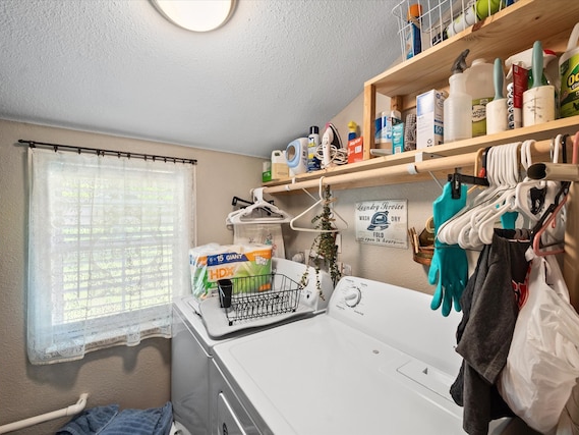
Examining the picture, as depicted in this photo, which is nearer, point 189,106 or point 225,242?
point 189,106

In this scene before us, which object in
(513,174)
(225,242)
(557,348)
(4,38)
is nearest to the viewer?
(557,348)

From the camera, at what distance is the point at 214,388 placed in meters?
0.99

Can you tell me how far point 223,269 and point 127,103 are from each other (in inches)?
39.9

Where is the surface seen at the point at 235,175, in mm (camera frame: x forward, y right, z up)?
(2011, -408, 322)

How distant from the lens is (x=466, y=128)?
31.1 inches

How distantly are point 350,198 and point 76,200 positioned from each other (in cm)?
155

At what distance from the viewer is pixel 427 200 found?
113 cm

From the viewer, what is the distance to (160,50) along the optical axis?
1115 millimetres

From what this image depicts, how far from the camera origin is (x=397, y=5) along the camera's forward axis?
0.97 meters

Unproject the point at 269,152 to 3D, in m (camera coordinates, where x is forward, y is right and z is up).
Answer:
(2.04, -0.15, 0.51)

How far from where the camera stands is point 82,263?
1499mm

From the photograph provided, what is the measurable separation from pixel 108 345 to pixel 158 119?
135 cm

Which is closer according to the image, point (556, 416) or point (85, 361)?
point (556, 416)

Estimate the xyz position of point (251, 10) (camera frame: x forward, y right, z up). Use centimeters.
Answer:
(100, -14, 79)

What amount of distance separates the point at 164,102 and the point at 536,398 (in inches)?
67.5

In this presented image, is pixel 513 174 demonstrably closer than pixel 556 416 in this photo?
No

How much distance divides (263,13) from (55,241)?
1.53 m

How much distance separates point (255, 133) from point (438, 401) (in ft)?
5.40

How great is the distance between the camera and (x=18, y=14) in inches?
37.2

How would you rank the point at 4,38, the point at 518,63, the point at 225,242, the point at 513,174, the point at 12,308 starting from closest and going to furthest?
the point at 513,174 → the point at 518,63 → the point at 4,38 → the point at 12,308 → the point at 225,242

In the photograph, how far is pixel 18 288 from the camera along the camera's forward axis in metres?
1.40

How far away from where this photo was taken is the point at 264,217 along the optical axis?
6.34 feet
